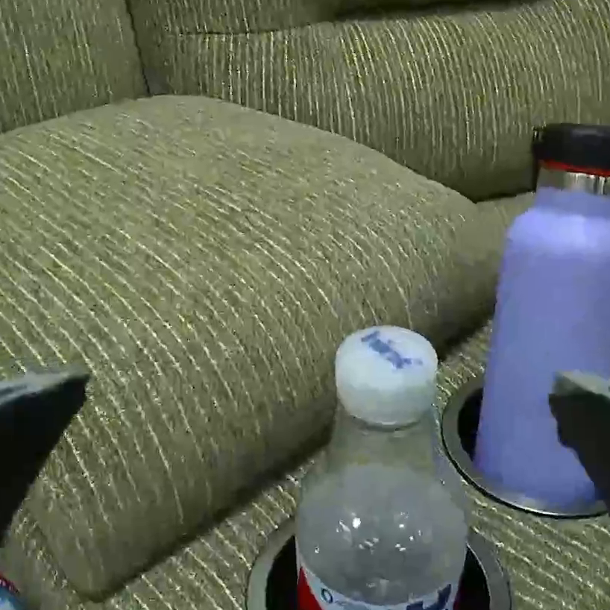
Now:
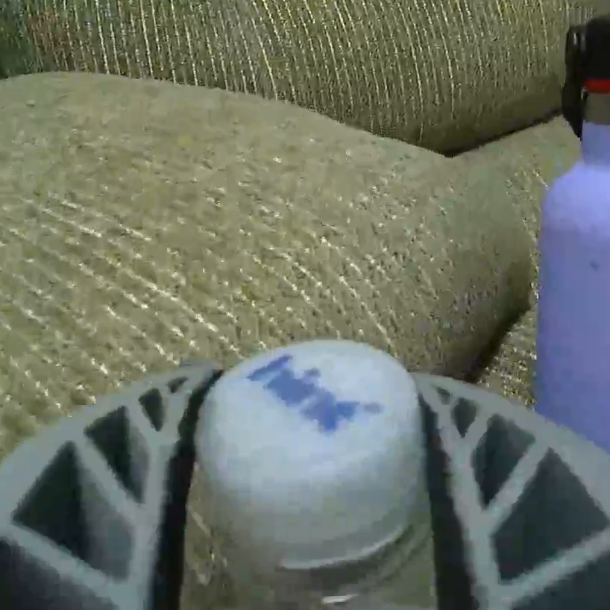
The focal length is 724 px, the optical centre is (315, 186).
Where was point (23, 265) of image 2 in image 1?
[194, 220]
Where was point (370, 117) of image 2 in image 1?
[424, 160]
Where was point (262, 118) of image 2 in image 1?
[344, 152]
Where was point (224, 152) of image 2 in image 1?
[317, 172]
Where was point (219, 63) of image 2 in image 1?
[314, 103]
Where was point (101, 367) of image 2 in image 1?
[241, 279]
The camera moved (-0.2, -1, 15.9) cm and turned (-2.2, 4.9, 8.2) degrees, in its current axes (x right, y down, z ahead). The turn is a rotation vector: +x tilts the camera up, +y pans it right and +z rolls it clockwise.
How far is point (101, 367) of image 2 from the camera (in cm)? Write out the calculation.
Same point in image 1: (241, 279)
Lens distortion: small
With the camera's turn undone = (241, 279) rotated by (2.2, -4.9, -8.2) degrees = (191, 266)
Disparity in y = 266 - 367 = -101 px
Pixels from centre = 266 - 186 = 80 px
Depth = (focal length · move down - pixels from centre · move ahead) / disparity = (724 · (-1) - 80 · 15.9) / (-101) = (-724 - 1272) / (-101) = -1996 / (-101) = 19.8 cm
